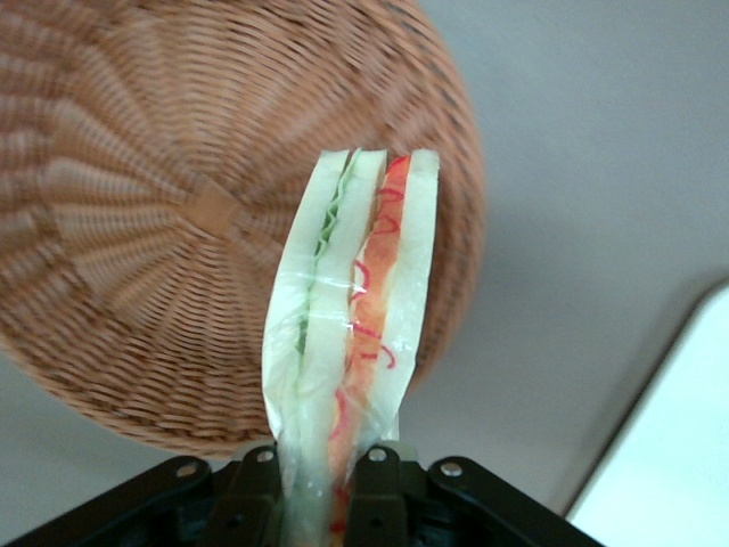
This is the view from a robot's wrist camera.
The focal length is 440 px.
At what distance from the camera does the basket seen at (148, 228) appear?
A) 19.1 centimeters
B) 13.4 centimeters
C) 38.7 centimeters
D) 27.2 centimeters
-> D
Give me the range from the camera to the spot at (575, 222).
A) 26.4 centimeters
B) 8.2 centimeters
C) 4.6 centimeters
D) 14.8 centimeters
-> A
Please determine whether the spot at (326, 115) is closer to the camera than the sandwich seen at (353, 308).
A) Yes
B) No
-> B
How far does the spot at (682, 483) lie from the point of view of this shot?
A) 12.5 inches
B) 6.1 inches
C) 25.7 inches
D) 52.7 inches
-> A
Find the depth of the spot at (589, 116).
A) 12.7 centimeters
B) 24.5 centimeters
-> B
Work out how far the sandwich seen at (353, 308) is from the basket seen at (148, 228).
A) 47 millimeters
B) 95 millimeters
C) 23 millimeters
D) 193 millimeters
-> D
